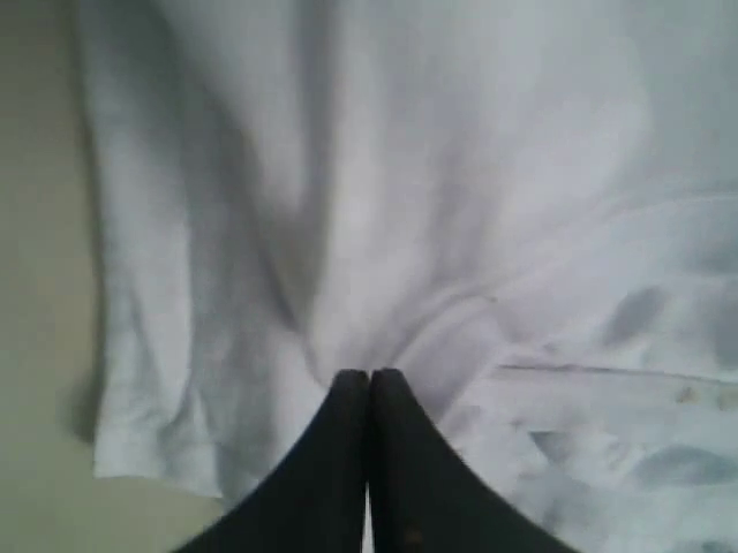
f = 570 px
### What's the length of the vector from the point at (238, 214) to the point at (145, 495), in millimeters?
Looks like 121 millimeters.

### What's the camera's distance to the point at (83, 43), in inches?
6.1 inches or so.

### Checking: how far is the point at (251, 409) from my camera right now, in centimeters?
I'd say 18.6 centimeters.

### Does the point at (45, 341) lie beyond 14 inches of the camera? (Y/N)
N

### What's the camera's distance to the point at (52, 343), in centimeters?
Somewhere near 19.2 centimeters.

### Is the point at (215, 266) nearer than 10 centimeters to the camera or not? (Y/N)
N

